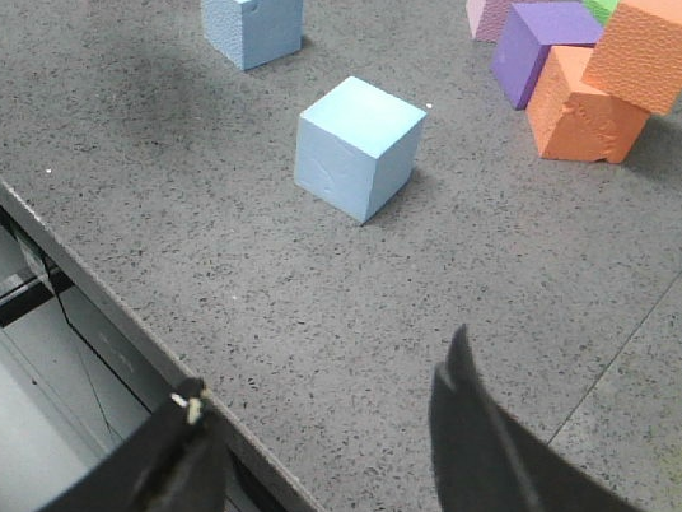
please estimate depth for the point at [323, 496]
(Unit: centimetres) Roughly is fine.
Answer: around 30 cm
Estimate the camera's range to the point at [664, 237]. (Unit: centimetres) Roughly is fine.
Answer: around 44 cm
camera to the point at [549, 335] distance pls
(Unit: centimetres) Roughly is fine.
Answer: around 38 cm
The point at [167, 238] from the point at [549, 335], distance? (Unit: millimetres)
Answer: around 238 mm
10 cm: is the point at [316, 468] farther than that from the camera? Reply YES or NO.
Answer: YES
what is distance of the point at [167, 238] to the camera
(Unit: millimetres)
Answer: around 390 mm
